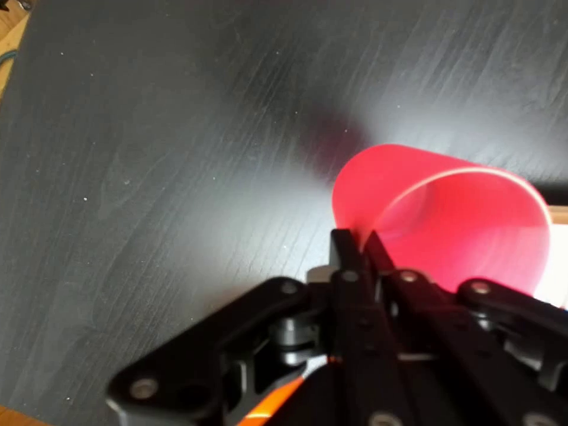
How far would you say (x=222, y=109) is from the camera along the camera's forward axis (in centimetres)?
27.1

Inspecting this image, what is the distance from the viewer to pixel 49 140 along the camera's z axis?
0.890 ft

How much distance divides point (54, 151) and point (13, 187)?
38 millimetres

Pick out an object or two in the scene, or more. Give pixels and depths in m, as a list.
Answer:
- pink cup [474,228]: 0.198 m

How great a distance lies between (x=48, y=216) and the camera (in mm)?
284

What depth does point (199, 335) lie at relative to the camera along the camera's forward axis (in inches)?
3.93

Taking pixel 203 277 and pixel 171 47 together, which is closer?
pixel 171 47

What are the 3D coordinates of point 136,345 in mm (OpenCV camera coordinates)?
(-107, 96, 313)

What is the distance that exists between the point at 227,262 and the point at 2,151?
6.31 inches

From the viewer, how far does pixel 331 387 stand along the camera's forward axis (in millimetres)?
86

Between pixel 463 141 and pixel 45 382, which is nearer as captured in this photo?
pixel 463 141

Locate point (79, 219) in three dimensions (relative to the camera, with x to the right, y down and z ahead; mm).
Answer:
(-136, 5, 286)

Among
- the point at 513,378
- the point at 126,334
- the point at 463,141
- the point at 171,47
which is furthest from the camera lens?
the point at 126,334

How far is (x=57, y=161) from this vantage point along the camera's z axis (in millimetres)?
275

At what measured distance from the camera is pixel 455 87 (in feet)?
0.898

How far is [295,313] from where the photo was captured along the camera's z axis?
0.117m

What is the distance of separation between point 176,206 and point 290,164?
8.1 centimetres

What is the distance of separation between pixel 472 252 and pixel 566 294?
4.17 inches
